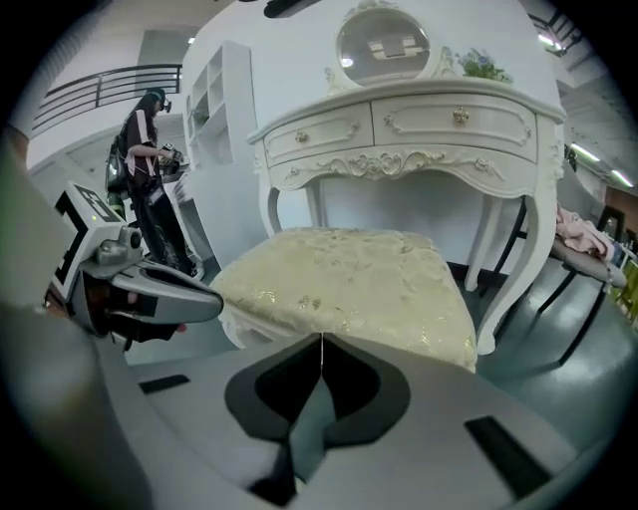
point x=335, y=161 depth beyond the white dressing table near x=409, y=134:
12.1cm
closer to camera (point x=192, y=310 vs point x=457, y=198):
point x=192, y=310
point x=254, y=208 distance from viewpoint:
107.7cm
